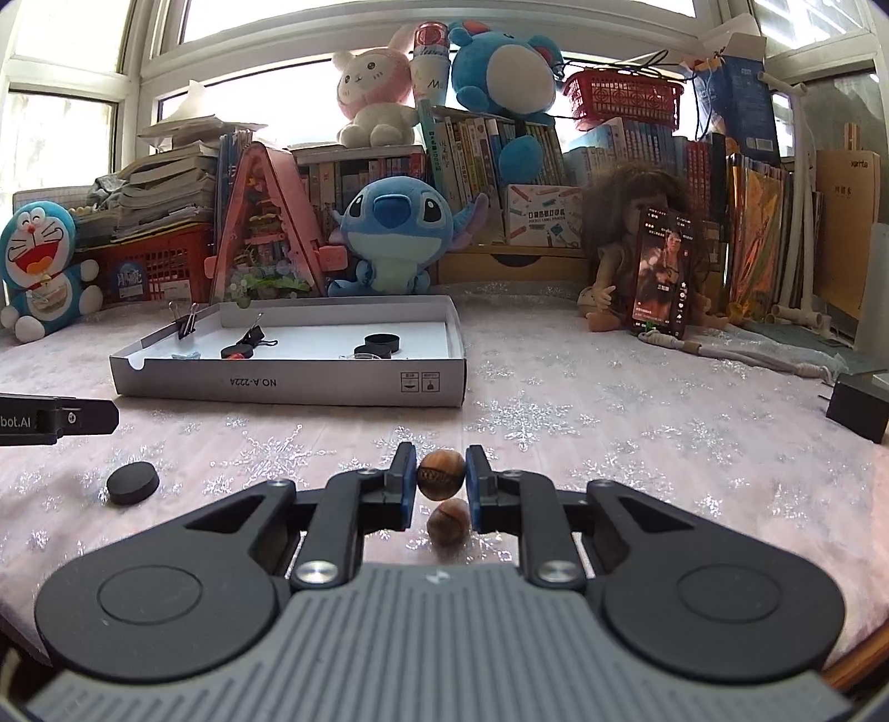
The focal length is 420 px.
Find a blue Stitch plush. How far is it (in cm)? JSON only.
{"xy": [399, 224], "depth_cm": 49.0}
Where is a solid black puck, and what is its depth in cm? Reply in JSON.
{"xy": [131, 485], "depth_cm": 16.8}
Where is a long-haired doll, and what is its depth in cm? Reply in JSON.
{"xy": [622, 194], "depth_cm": 47.5}
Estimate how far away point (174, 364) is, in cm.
27.0
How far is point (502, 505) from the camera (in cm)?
8.8
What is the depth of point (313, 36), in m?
0.662
